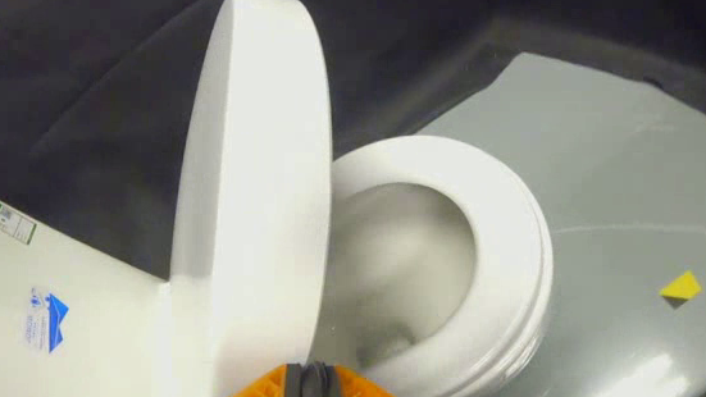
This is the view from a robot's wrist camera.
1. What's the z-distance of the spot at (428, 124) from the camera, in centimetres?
Around 106.2 centimetres.
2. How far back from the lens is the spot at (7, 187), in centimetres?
Around 71.0 centimetres.
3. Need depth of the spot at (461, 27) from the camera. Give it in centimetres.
Around 94.4 centimetres.
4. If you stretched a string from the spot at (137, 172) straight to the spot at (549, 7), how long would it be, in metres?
Around 1.096 metres.
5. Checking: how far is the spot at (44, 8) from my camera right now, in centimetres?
Around 51.2 centimetres.
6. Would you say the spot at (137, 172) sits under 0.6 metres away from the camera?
Nope.
